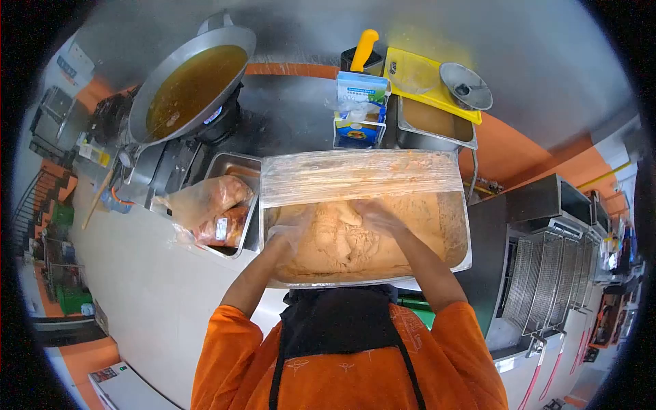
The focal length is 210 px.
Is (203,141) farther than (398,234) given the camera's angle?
Yes

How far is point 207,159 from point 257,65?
21.01 inches

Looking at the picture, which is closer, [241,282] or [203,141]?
[241,282]

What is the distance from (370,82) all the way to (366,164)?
7.93 inches

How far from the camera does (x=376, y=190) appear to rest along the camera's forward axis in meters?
0.487

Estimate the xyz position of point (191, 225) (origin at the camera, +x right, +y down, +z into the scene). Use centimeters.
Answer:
(-42.1, 5.4, 52.4)

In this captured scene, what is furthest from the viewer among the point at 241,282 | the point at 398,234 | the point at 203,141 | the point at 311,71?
the point at 311,71

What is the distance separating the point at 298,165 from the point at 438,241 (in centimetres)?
45.9

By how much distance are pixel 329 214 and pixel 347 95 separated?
1.035 ft

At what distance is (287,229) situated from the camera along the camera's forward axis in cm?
44.6

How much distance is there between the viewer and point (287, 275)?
0.504 m

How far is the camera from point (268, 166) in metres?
0.501

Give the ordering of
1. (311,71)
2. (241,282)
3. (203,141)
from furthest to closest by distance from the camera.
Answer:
(311,71)
(203,141)
(241,282)

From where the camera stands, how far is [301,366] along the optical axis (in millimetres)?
207

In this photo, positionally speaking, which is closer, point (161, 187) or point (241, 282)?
point (241, 282)

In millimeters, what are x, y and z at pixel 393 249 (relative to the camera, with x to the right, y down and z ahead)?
(185, 129, 607)

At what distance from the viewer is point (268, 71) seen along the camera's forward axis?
828 mm

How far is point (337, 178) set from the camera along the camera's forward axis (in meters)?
0.491

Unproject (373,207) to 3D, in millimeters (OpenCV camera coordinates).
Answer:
(104, 1, 516)

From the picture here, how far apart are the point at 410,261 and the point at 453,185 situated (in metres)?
0.243

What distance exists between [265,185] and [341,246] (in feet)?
0.779

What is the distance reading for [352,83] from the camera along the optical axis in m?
0.435

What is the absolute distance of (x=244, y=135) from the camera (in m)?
0.697
